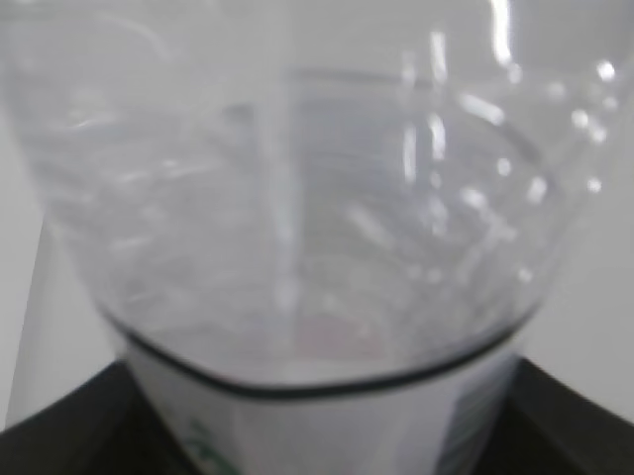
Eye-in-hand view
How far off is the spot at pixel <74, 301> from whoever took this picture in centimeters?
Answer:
about 42.8 centimetres
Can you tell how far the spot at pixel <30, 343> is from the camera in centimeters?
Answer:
about 40.6 centimetres
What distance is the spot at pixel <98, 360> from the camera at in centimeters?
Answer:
about 40.8 centimetres
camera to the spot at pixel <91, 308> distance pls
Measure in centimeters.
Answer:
about 42.5 centimetres
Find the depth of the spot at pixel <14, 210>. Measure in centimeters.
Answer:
about 38.8 centimetres
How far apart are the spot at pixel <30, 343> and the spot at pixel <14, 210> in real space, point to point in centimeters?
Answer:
about 11.2 centimetres
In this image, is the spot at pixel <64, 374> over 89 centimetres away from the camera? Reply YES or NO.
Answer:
NO
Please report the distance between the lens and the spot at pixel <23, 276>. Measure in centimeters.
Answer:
about 39.5 centimetres
